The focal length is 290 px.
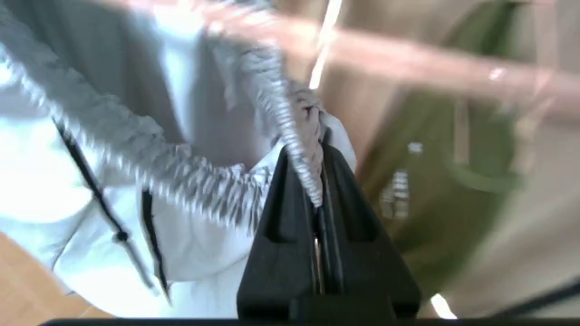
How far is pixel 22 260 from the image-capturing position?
96.8cm

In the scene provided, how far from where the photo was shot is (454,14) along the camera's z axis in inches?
20.57

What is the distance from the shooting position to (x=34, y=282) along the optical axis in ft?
3.072

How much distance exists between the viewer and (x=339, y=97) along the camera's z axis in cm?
76.1

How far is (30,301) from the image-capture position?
90.6 centimetres
